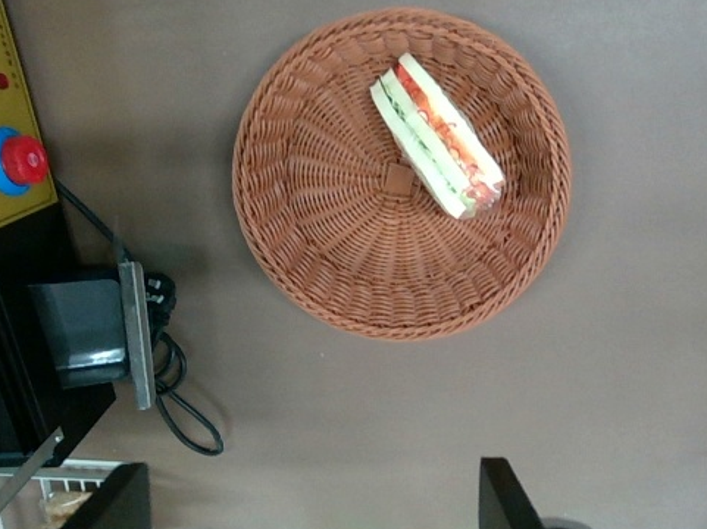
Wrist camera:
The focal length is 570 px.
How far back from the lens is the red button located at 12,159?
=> roughly 49.9 cm
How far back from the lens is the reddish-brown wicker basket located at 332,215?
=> roughly 55.4 cm
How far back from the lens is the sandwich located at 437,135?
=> roughly 43.9 cm
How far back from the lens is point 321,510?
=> roughly 70.9 cm
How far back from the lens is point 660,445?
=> roughly 62.7 cm
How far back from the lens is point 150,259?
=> roughly 60.7 cm
